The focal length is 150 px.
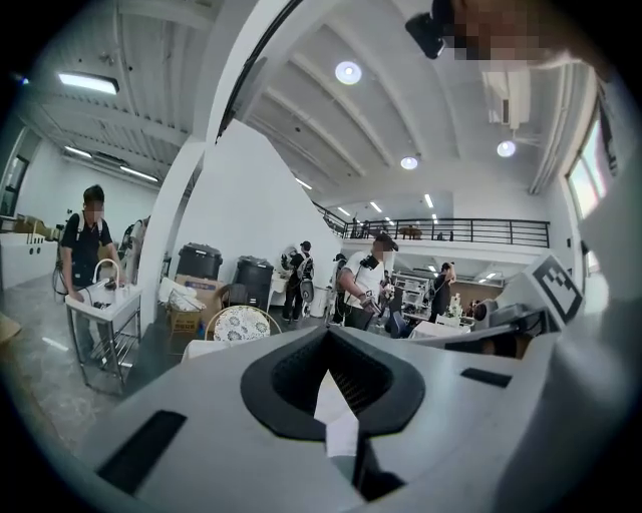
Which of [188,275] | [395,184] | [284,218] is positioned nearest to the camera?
[188,275]

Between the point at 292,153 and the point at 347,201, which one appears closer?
the point at 292,153

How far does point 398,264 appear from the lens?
6.380m

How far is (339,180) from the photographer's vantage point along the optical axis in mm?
6992

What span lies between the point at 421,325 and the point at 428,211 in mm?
6840

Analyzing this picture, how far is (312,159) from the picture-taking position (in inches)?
226.75

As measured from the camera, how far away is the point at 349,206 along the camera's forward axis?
297.25 inches

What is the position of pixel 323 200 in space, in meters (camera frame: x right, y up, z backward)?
(0.031, 2.852, -7.686)

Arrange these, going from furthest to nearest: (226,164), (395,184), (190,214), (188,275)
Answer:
(395,184), (226,164), (190,214), (188,275)

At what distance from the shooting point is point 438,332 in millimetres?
1281

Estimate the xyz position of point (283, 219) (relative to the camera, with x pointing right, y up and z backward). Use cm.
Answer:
(-82.6, 73.6, -306.4)

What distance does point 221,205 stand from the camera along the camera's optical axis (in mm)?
2200

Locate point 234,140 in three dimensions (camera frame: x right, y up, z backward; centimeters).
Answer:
(-164.0, 212.1, -216.8)

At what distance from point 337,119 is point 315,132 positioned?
3.065 feet

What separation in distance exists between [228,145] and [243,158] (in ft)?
1.228

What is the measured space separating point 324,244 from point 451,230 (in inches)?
167.50

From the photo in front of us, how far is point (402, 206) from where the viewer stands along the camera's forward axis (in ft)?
21.541

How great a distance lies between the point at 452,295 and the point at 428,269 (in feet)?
8.540

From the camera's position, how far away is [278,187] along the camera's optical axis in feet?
9.561

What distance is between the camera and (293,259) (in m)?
2.733

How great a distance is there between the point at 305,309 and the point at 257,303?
134.2cm

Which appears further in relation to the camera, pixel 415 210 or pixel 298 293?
pixel 415 210

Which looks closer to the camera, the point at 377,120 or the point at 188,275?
the point at 188,275
